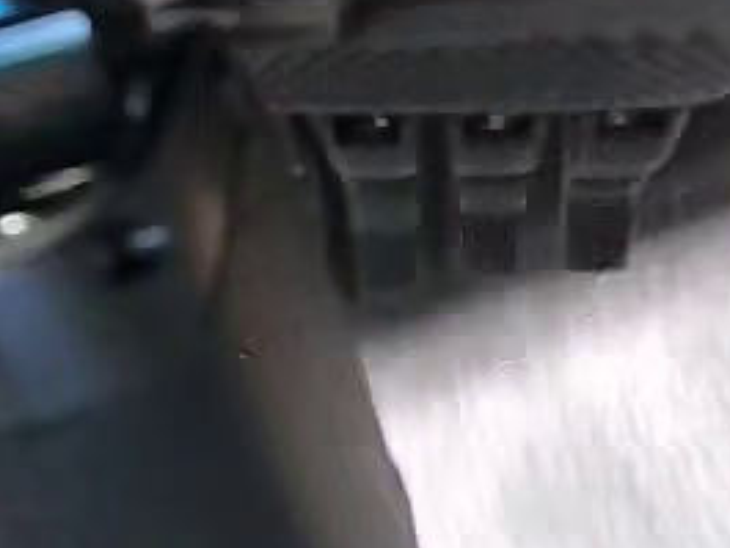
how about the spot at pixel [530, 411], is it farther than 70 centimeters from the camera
no
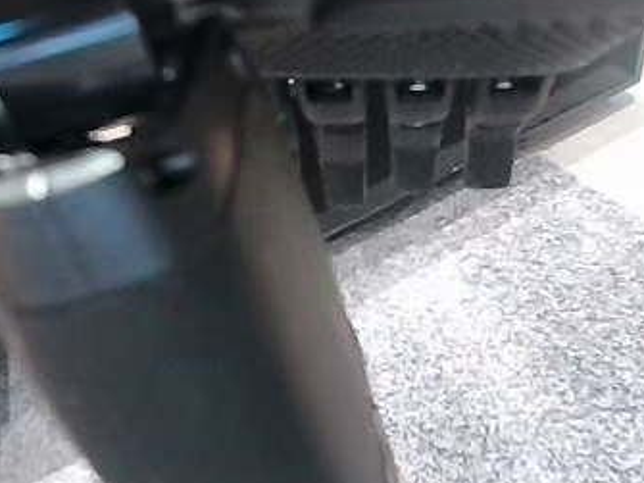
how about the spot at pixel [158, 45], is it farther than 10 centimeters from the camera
no
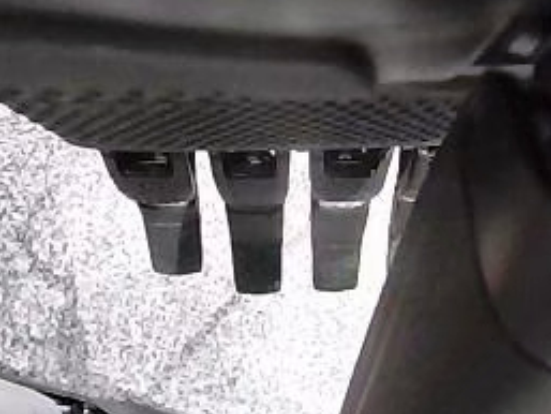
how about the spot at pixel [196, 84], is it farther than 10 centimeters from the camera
no
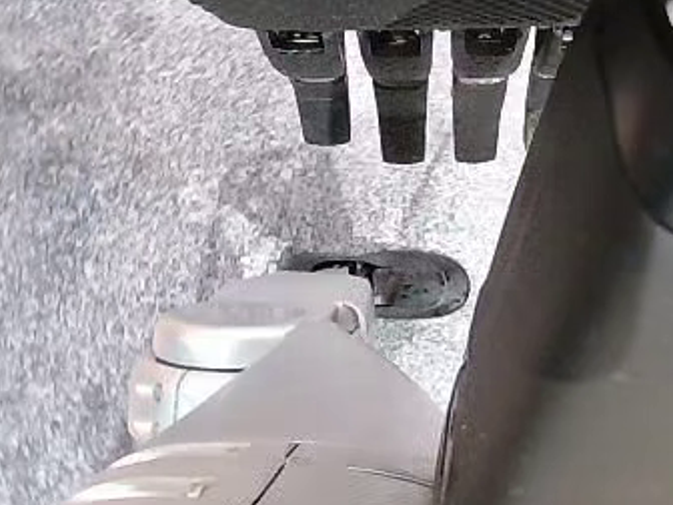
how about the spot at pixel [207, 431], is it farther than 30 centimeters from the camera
no
